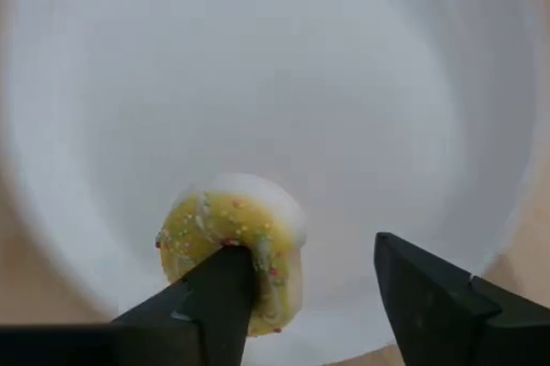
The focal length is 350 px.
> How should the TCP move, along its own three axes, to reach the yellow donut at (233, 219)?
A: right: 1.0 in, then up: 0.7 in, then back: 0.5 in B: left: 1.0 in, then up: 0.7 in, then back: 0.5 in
B
